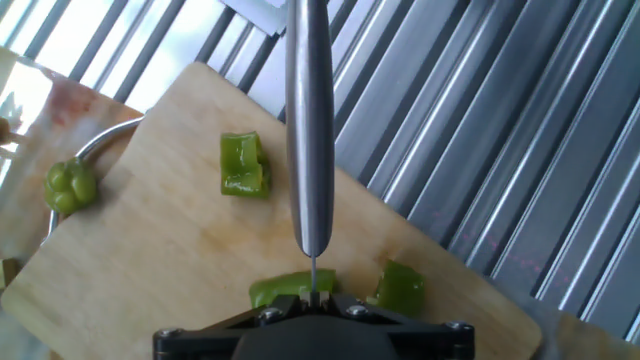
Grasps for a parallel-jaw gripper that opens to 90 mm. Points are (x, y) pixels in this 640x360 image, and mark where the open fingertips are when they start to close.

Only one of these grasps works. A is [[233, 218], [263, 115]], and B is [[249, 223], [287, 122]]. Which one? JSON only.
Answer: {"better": "A", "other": "slips"}

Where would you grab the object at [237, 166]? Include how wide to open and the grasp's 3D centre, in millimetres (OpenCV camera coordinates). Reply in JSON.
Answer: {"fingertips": [[209, 167], [283, 165]], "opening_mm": 54, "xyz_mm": [-56, -7, 330]}

